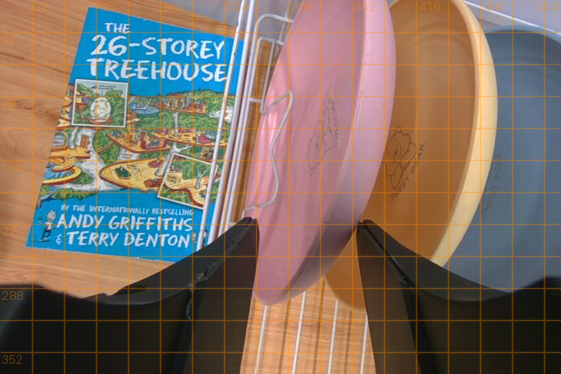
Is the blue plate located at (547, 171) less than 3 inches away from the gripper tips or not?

no

